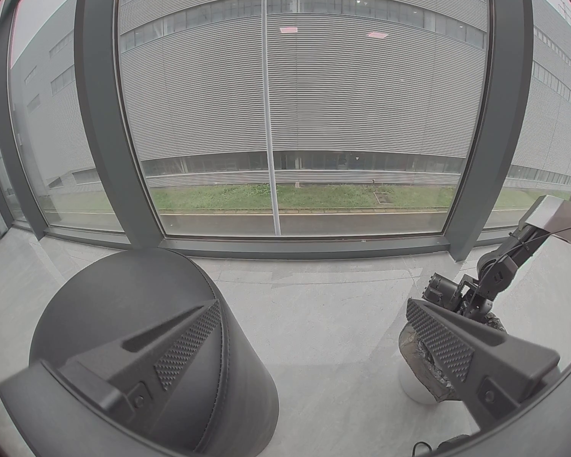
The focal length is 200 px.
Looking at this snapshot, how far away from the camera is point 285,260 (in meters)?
0.847

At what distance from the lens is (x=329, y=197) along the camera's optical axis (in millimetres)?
760

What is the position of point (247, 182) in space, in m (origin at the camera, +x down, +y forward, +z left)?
(-0.174, 0.752, 0.149)

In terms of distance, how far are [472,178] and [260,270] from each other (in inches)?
38.06

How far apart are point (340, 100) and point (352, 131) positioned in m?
0.116

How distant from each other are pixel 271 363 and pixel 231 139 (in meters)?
0.735

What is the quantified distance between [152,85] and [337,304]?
40.87 inches

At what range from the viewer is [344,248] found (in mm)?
809

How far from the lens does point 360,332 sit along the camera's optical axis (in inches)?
22.46

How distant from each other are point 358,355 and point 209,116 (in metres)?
0.910

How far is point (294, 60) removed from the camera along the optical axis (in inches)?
18.79

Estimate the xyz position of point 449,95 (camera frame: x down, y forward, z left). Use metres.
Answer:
(-0.469, 0.454, -0.580)

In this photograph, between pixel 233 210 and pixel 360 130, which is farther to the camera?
pixel 233 210

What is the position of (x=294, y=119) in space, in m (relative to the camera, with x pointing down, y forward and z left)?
(-0.362, 0.592, -0.025)

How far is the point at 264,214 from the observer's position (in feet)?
2.724

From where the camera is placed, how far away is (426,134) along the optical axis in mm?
559

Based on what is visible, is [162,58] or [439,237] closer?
[162,58]

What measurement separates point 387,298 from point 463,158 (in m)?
0.661

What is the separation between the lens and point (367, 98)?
1.714 ft

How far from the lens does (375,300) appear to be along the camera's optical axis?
0.655 m

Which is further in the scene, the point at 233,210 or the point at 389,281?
the point at 233,210
